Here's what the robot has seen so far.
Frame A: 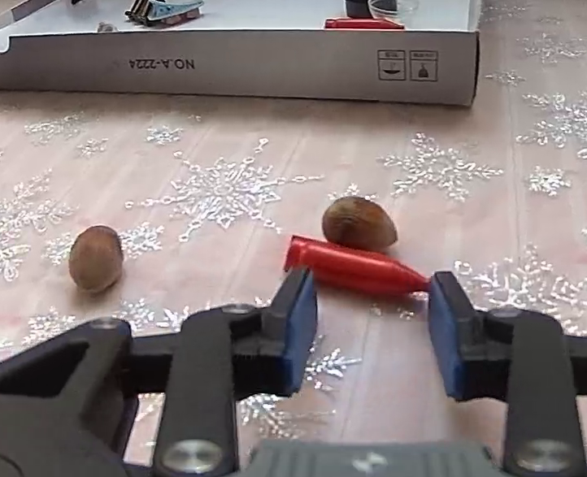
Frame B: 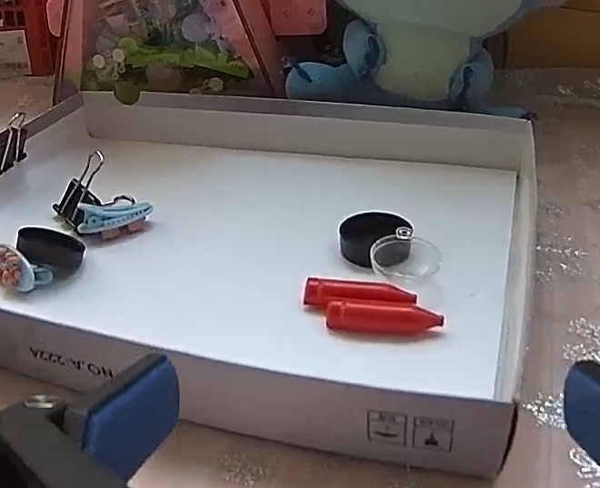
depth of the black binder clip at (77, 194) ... 34.7 centimeters.
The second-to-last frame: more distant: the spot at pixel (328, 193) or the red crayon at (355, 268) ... The spot at pixel (328, 193).
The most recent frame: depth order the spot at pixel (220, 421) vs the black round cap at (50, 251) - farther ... The black round cap at (50, 251).
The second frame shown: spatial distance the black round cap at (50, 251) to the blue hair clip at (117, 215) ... 4.4 centimeters.
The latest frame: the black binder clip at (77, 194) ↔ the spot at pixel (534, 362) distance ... 24.1 centimeters.
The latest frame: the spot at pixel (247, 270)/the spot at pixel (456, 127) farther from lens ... The spot at pixel (456, 127).
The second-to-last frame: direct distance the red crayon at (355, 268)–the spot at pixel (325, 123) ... 10.4 centimeters.
